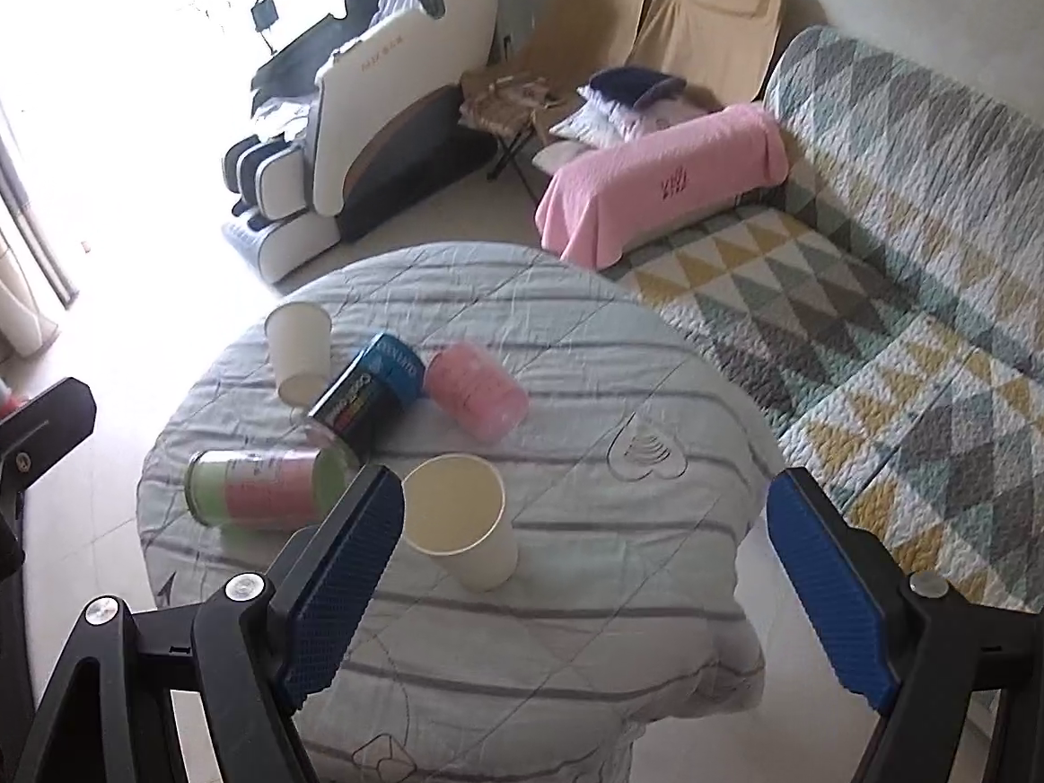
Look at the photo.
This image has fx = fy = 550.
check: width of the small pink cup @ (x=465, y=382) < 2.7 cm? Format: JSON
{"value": false}
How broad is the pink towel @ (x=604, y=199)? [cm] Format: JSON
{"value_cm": 19.3}
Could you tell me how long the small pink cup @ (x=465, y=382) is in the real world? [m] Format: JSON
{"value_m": 0.087}
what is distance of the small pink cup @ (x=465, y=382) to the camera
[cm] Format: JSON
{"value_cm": 43.7}
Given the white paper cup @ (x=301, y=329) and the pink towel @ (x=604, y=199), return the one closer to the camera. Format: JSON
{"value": "white paper cup"}
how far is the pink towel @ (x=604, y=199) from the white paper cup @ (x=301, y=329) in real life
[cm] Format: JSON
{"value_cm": 69.3}
